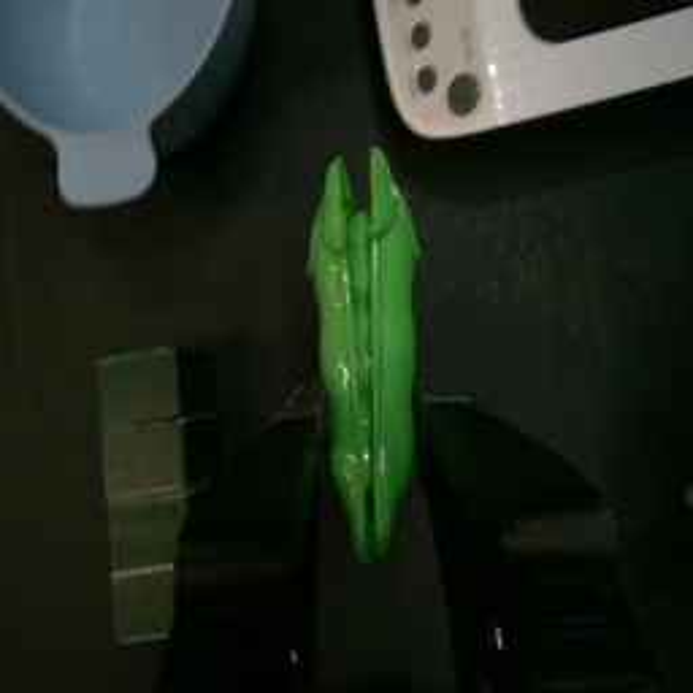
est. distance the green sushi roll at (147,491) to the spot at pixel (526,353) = 159 millimetres
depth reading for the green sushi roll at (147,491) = 159 millimetres
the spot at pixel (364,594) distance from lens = 183 millimetres
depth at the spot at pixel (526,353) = 183 millimetres
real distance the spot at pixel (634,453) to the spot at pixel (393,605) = 113 millimetres
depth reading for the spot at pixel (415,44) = 174 millimetres
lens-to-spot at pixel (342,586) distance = 184 millimetres
